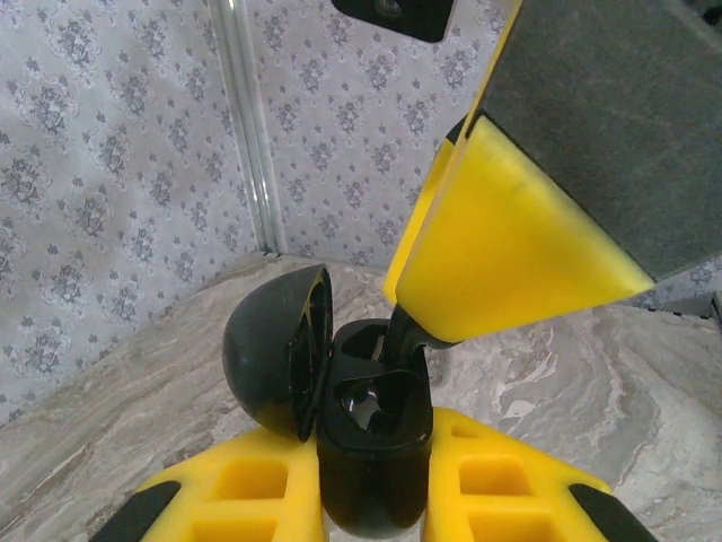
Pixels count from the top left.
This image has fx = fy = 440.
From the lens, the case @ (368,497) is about 0.070 meters away.
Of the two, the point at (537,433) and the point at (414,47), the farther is the point at (414,47).
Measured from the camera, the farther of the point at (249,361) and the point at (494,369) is the point at (494,369).
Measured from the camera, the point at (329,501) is 0.072 meters away.
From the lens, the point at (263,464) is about 0.068 meters away.
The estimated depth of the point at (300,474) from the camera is 0.065 meters.
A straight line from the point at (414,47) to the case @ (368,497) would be 0.658 meters long.
